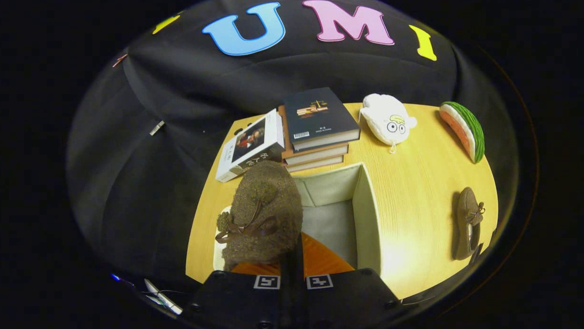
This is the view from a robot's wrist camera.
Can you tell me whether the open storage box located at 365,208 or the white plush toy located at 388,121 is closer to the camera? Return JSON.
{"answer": "open storage box"}
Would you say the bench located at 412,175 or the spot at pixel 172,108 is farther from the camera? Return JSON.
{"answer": "spot at pixel 172,108"}
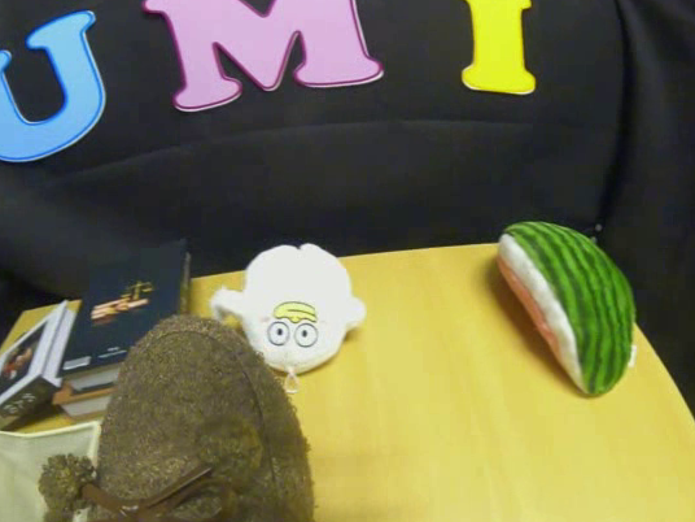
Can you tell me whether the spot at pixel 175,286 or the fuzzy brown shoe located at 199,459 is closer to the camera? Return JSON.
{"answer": "fuzzy brown shoe located at 199,459"}
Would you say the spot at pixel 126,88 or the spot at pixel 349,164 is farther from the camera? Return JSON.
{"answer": "spot at pixel 349,164"}
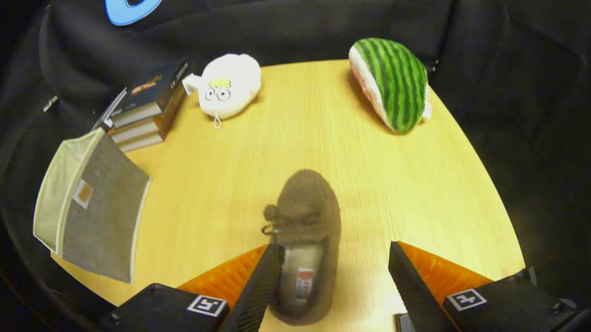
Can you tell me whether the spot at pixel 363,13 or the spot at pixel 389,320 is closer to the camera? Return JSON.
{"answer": "spot at pixel 389,320"}
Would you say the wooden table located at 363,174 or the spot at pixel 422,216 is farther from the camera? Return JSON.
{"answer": "wooden table located at 363,174"}
